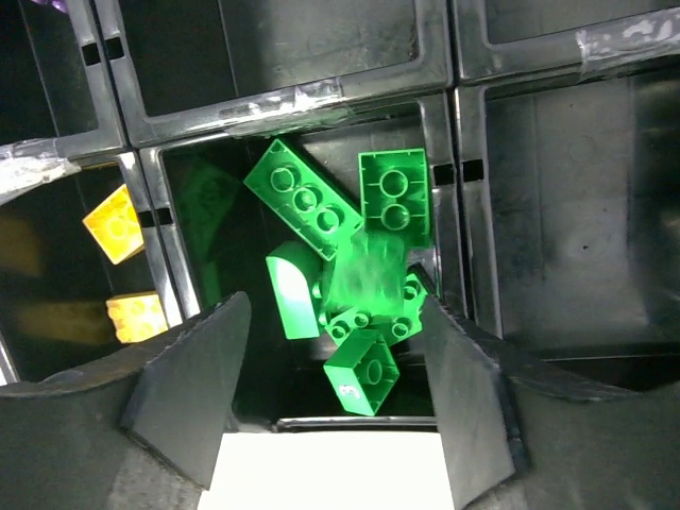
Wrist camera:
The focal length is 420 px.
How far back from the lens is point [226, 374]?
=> It's about 124 millimetres away.
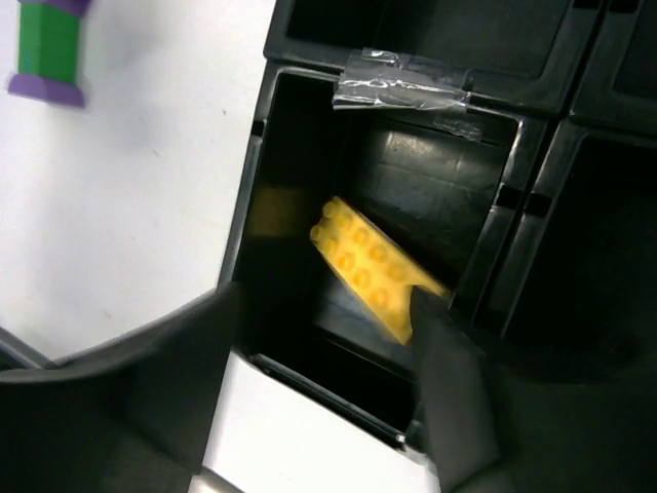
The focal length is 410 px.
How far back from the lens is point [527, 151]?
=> It's about 132 millimetres away.
